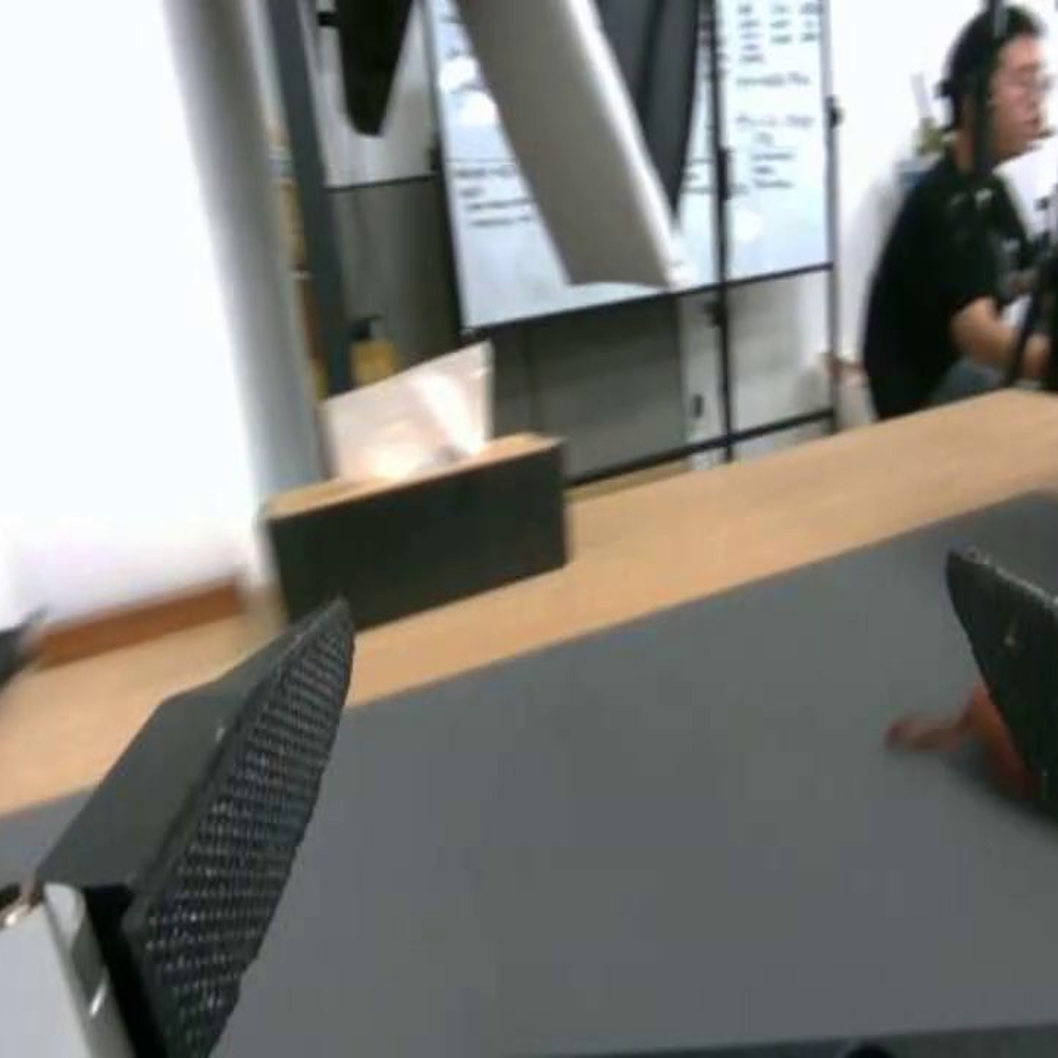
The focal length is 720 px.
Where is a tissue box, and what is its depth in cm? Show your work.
Pixel: (418, 520)
Edges: (276, 573), (566, 500)
Span in the image = √((566 − 276)² + (573 − 500)²) = 299 px
Actual span ≈ 20.8 cm
Depth = focal length × actual span ÷ span in the image = 720 × 20.8 ÷ 299 = 50.1 cm
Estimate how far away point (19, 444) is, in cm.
56.7
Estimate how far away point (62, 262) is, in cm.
55.1
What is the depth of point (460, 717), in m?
0.388
